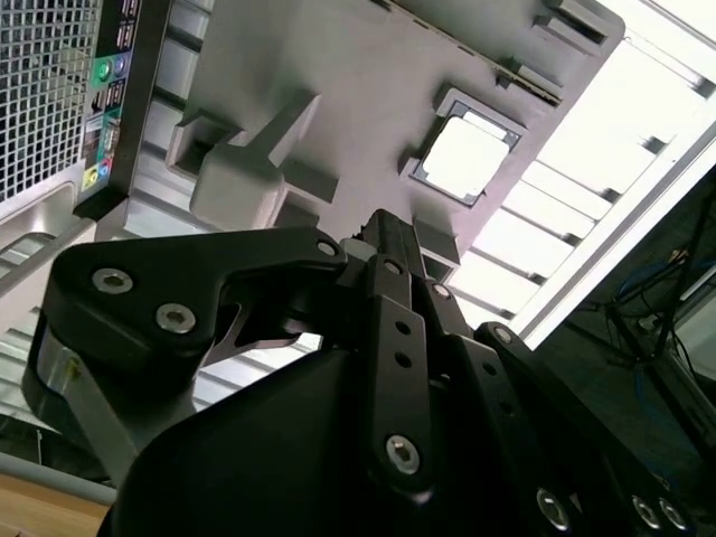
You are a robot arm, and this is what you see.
If I'm looking through this camera, how far away is point (19, 445)?
Answer:
69.0 in.
Hey, which is nearer the camera, point (630, 160) or point (185, 302)?
Answer:
Point (185, 302).
From where this photo was taken, how far away is point (144, 248)?
Answer:
3.3 in.
What's the depth of point (523, 347) in this frame?
Answer:
4.6 in.
Which is farther from the spot the photo was taken from, point (407, 245) or point (243, 341)?
Answer:
Point (407, 245).
